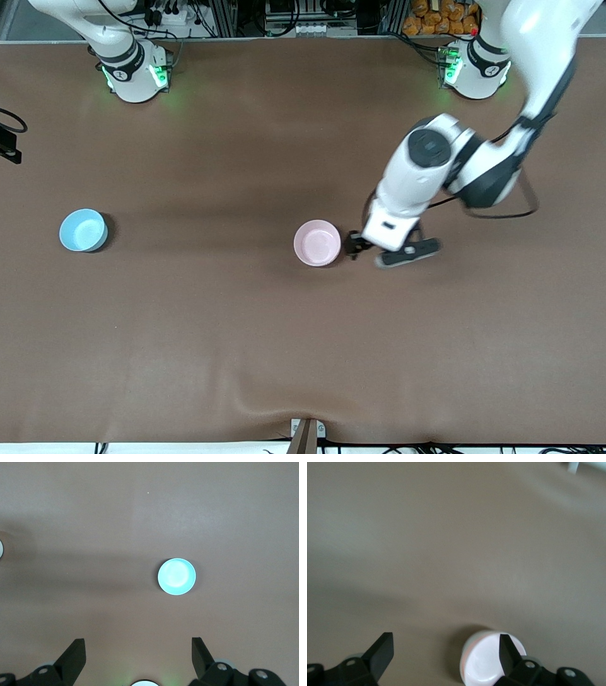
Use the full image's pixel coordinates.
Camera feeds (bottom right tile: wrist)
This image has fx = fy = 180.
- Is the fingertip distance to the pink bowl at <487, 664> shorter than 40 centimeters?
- yep
